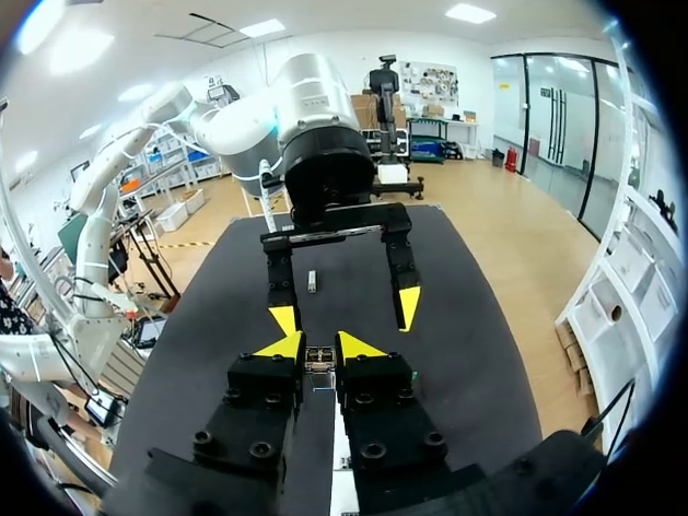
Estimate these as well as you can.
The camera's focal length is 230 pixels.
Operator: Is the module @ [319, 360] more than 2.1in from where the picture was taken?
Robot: yep
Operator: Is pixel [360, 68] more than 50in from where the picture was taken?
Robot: yep
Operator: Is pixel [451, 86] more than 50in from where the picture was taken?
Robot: yep
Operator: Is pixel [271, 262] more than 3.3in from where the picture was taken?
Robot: yep
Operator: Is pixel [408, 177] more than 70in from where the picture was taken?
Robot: yep
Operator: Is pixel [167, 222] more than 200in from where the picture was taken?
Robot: nope
